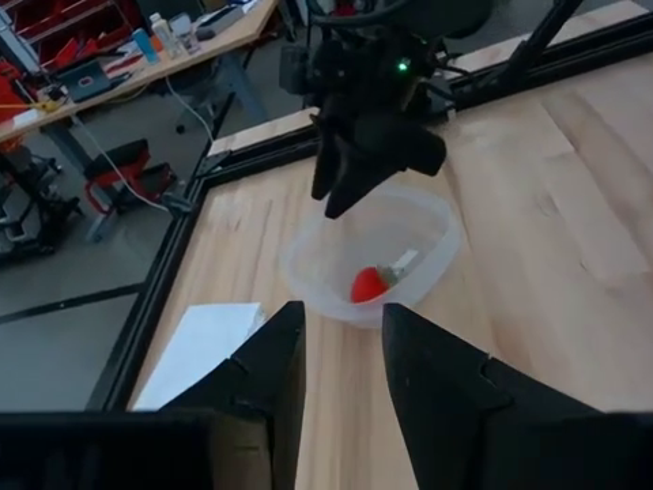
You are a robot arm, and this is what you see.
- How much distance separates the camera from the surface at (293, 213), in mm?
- That's 619 mm.
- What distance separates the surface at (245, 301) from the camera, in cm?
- Around 52.2 cm.
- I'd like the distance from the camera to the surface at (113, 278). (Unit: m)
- 2.246 m or so.
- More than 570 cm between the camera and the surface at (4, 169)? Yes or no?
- no
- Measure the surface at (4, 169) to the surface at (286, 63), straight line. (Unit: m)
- About 2.983 m, straight-line.
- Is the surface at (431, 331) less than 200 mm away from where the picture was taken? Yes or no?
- yes
